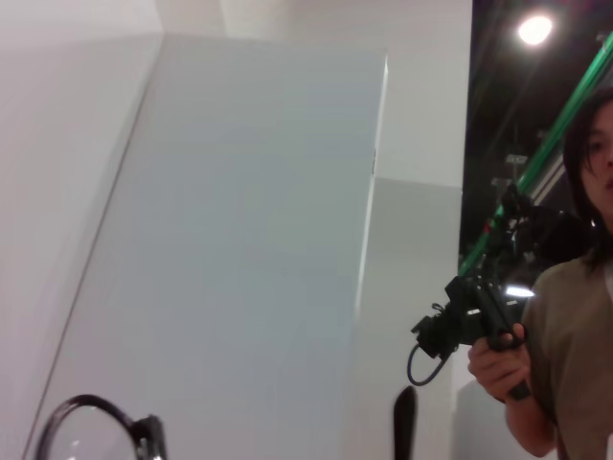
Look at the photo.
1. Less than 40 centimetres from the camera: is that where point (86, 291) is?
No
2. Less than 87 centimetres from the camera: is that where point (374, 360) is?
No
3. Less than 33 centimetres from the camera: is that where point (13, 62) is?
No
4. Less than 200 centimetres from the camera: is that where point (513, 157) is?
No
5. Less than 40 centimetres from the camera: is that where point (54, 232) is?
No
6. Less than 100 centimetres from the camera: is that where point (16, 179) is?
Yes
